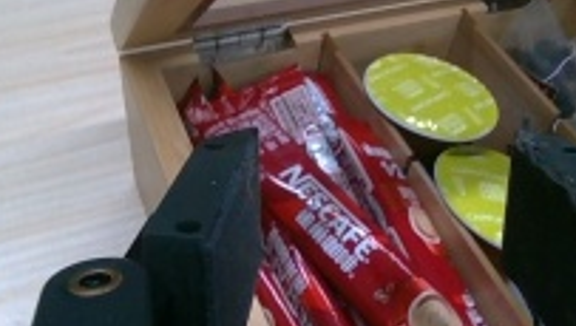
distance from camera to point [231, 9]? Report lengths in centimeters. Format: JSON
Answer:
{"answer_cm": 22.9}
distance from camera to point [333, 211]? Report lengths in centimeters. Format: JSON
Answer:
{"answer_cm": 18.5}
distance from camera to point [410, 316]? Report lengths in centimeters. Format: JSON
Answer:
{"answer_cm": 16.7}
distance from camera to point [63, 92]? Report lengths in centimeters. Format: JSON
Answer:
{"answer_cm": 31.8}
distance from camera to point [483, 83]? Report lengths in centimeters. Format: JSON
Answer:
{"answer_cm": 26.7}
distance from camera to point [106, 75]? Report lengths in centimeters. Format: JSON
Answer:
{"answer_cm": 32.9}
